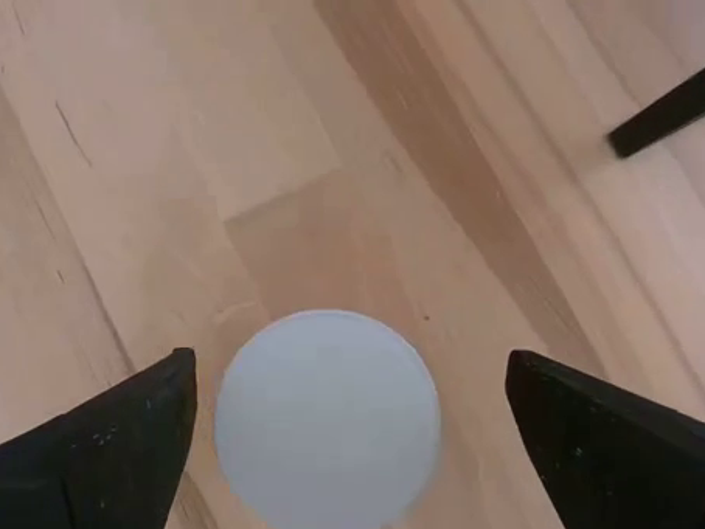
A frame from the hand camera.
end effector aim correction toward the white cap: Left 0.7 centimetres / down 0.9 centimetres
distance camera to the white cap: 10.5 centimetres
